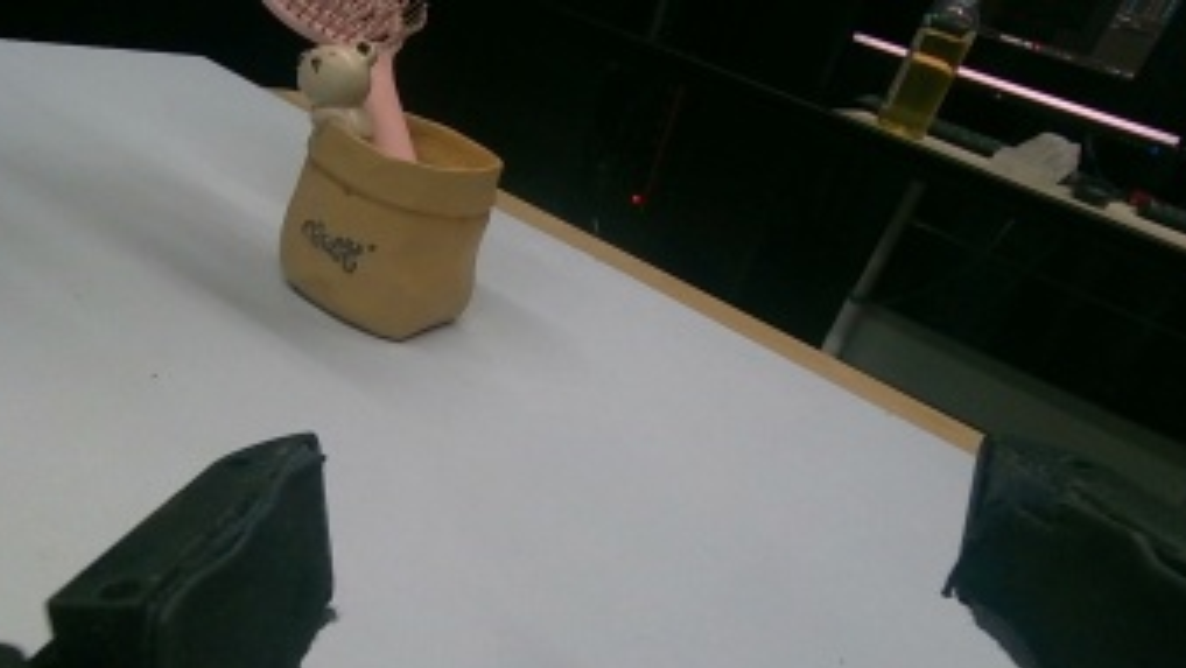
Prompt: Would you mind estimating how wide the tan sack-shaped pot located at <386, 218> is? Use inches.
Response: 3.0 inches

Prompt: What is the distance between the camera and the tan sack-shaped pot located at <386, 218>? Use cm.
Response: 29.5 centimetres

